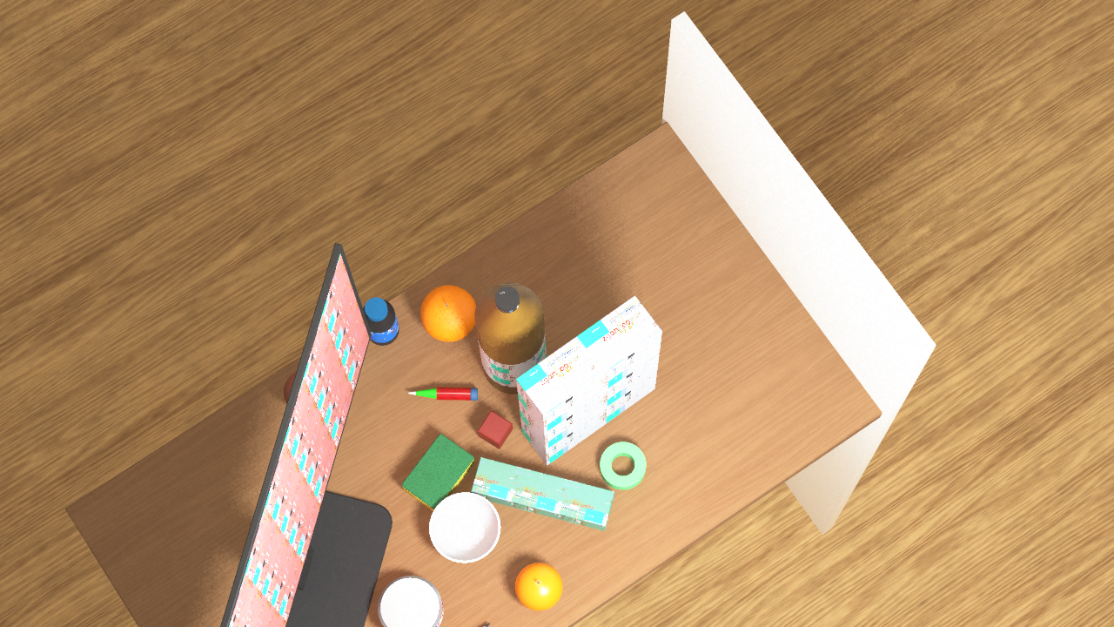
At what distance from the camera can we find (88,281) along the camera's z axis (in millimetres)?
3988

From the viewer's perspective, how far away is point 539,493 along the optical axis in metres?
2.968

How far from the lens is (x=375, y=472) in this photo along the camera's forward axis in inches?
118.79

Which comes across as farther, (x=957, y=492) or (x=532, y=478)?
(x=957, y=492)

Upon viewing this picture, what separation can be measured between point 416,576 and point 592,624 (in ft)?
2.998

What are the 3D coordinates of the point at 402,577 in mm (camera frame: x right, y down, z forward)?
(-204, 348, 2943)

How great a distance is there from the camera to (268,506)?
252.7 centimetres

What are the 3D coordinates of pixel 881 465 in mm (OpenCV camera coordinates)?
(563, 264, 3878)

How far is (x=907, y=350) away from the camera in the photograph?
2.760m

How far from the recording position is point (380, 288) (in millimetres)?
3979

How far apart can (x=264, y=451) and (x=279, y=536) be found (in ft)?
1.306

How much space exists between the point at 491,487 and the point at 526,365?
0.179 m

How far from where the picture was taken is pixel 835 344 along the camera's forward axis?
3.046 meters

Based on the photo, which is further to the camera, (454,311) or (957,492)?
(957,492)

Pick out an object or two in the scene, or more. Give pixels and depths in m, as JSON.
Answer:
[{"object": "bottle", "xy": [381, 321], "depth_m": 2.984}]

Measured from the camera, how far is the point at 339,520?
9.807ft

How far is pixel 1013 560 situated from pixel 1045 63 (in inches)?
36.40

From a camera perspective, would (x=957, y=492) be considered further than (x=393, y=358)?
Yes
